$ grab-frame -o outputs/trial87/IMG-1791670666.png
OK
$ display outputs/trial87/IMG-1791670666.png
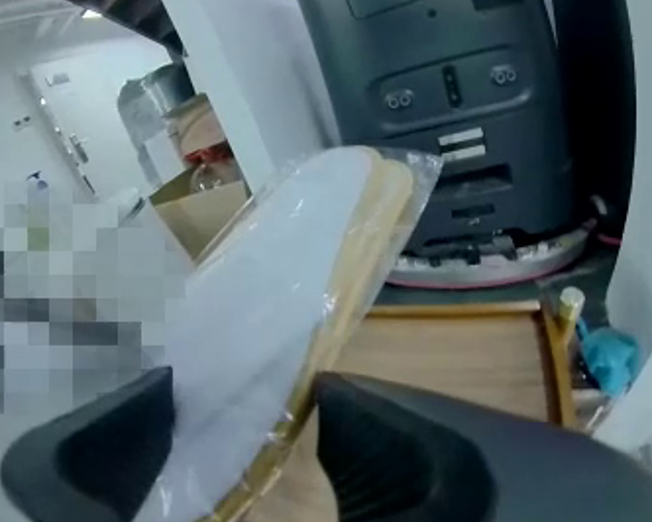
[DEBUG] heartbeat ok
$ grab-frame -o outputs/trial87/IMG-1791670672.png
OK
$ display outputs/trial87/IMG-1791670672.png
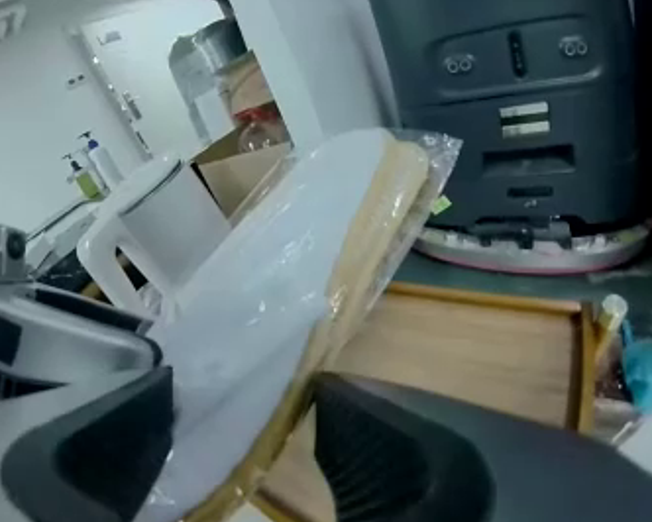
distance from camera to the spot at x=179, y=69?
It's 140.5 centimeters away.

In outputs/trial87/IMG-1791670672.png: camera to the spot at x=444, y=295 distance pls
34.6 centimeters.

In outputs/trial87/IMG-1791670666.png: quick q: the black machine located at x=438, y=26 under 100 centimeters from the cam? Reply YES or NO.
YES

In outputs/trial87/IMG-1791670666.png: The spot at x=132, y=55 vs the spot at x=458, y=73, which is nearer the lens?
The closer one is the spot at x=458, y=73.

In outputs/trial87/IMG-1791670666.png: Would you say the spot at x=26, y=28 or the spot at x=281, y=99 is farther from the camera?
The spot at x=26, y=28 lies farther out.

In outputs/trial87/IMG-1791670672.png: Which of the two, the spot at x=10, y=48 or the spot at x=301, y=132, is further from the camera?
Farther: the spot at x=10, y=48

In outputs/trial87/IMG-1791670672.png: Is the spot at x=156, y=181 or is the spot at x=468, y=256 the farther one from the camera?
Farther: the spot at x=468, y=256

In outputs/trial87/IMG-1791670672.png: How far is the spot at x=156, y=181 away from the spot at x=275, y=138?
Around 96.3 centimeters.

